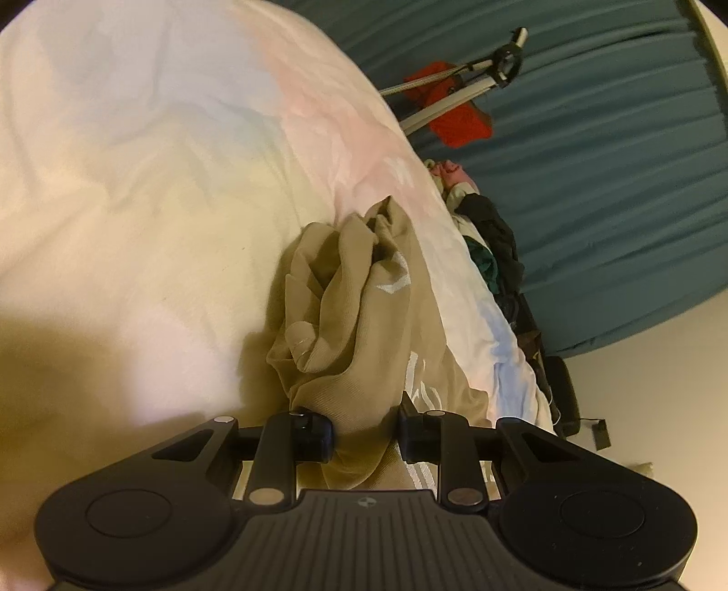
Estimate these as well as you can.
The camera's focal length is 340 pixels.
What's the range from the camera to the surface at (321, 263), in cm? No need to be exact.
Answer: 19
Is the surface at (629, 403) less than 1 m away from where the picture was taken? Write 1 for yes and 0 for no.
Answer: 0
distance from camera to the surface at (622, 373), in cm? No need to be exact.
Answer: 164
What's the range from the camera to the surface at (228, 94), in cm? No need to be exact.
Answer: 19
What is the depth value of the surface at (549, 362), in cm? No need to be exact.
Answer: 193
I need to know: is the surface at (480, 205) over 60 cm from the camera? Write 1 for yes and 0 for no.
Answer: 1
